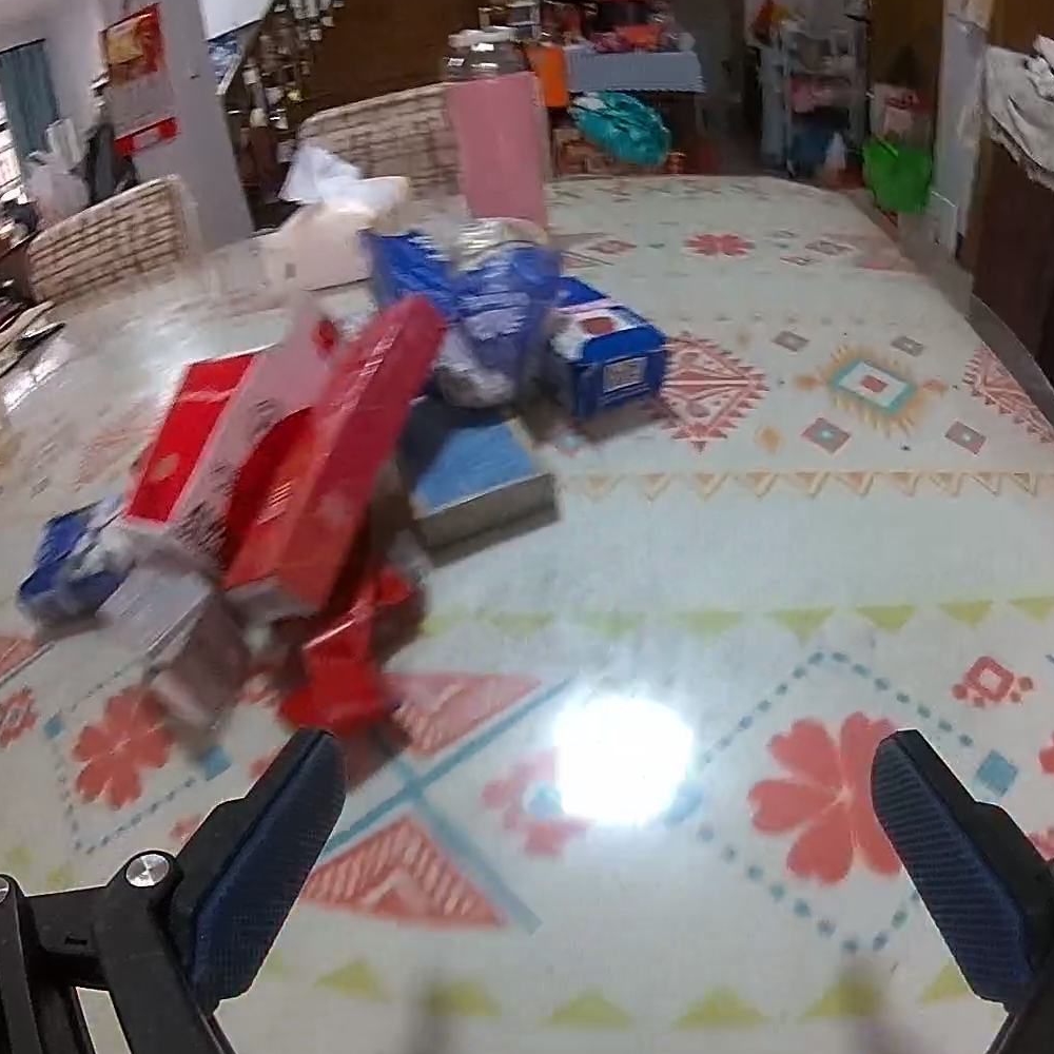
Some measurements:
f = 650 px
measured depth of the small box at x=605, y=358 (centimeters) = 27
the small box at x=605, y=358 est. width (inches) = 2
